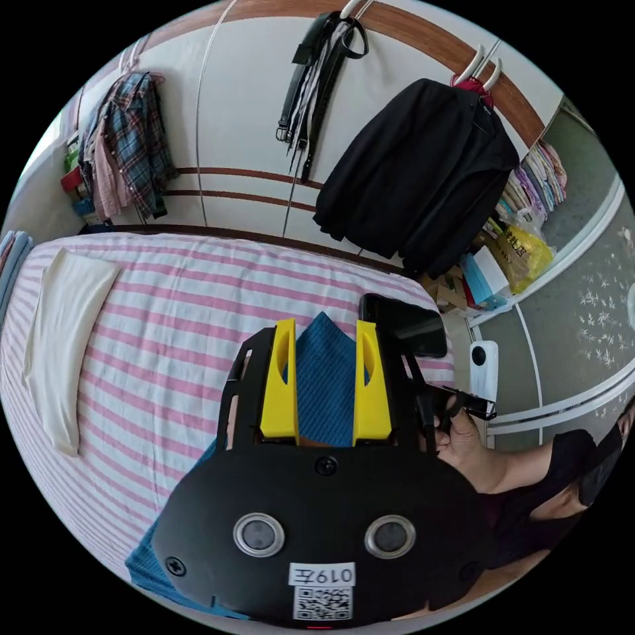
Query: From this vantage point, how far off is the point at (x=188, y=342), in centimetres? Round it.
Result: 26
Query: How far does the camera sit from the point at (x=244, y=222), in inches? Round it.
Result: 53
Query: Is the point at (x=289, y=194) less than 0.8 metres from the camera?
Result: No
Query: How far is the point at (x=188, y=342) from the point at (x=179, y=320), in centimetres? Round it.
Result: 5
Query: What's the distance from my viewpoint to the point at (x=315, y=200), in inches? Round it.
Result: 46
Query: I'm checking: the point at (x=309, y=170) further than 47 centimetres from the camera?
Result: Yes
